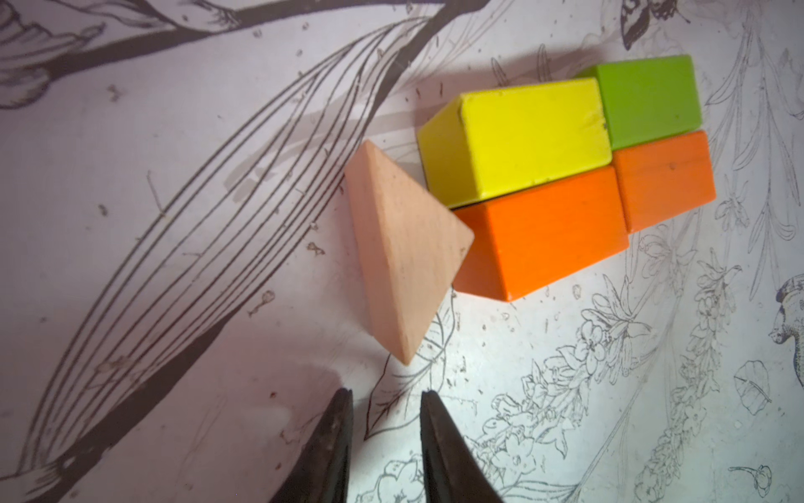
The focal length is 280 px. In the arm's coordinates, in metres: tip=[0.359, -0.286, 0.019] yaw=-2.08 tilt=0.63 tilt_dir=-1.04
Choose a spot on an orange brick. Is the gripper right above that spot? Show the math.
Orange brick: pixel (548, 229)
Spot straight below the gripper: (382, 396)
Gap right in the picture ≈ 0.047 m
Gap up in the picture ≈ 0.055 m
Picture right, in the arm's axes = (cos(yaw), sin(yaw)) = (cos(-2.08), sin(-2.08)) = (-0.487, -0.873)
Picture up, in the arm's axes = (-sin(yaw), cos(yaw)) = (0.873, -0.487)
Move = gap right × picture right + gap up × picture up = 0.047 × (-0.487, -0.873) + 0.055 × (0.873, -0.487) = (0.025, -0.068) m
New position = tip + move = (0.359, -0.286) + (0.025, -0.068) = (0.384, -0.354) m
Distance to move = √(0.025² + (-0.068)²) = 0.072 m
Lined up (within 0.02 m)? 0.072 ≥ 0.02, so no
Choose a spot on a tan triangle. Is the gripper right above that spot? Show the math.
Tan triangle: pixel (414, 239)
Spot straight below the gripper: (382, 396)
Gap right in the picture ≈ -0.001 m
Gap up in the picture ≈ 0.051 m
Picture right, in the arm's axes = (cos(yaw), sin(yaw)) = (cos(-2.08), sin(-2.08)) = (-0.487, -0.873)
Picture up, in the arm's axes = (-sin(yaw), cos(yaw)) = (0.873, -0.487)
Move = gap right × picture right + gap up × picture up = -0.001 × (-0.487, -0.873) + 0.051 × (0.873, -0.487) = (0.045, -0.024) m
New position = tip + move = (0.359, -0.286) + (0.045, -0.024) = (0.404, -0.310) m
Distance to move = √(0.045² + (-0.024)²) = 0.051 m
Lined up (within 0.02 m)? 0.051 ≥ 0.02, so no
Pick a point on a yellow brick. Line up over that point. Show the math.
Yellow brick: pixel (506, 140)
Spot straight below the gripper: (382, 396)
Gap right in the picture ≈ 0.030 m
Gap up in the picture ≈ 0.080 m
Picture right, in the arm's axes = (cos(yaw), sin(yaw)) = (cos(-2.08), sin(-2.08)) = (-0.487, -0.873)
Picture up, in the arm's axes = (-sin(yaw), cos(yaw)) = (0.873, -0.487)
Move = gap right × picture right + gap up × picture up = 0.030 × (-0.487, -0.873) + 0.080 × (0.873, -0.487) = (0.055, -0.065) m
New position = tip + move = (0.359, -0.286) + (0.055, -0.065) = (0.414, -0.351) m
Distance to move = √(0.055² + (-0.065)²) = 0.085 m
Lined up already (within 0.02 m)? 0.085 ≥ 0.02, so no
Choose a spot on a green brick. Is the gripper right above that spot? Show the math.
Green brick: pixel (651, 107)
Spot straight below the gripper: (382, 396)
Gap right in the picture ≈ 0.101 m
Gap up in the picture ≈ 0.102 m
Picture right, in the arm's axes = (cos(yaw), sin(yaw)) = (cos(-2.08), sin(-2.08)) = (-0.487, -0.873)
Picture up, in the arm's axes = (-sin(yaw), cos(yaw)) = (0.873, -0.487)
Move = gap right × picture right + gap up × picture up = 0.101 × (-0.487, -0.873) + 0.102 × (0.873, -0.487) = (0.040, -0.138) m
New position = tip + move = (0.359, -0.286) + (0.040, -0.138) = (0.399, -0.424) m
Distance to move = √(0.040² + (-0.138)²) = 0.144 m
Lined up (within 0.02 m)? 0.144 ≥ 0.02, so no
